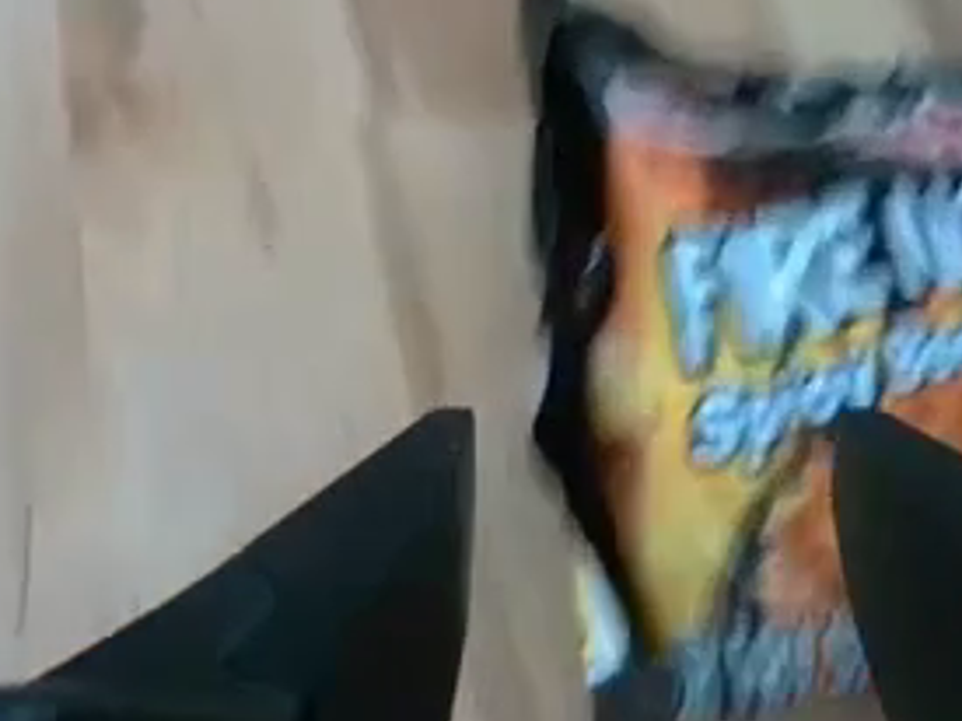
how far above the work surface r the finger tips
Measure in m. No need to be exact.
0.06m
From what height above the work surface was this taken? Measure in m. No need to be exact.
0.16m
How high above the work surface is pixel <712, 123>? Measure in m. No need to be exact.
0.03m
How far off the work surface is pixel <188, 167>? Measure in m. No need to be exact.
0.00m
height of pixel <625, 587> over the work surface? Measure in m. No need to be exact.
0.02m
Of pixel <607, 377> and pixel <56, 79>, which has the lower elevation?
pixel <56, 79>
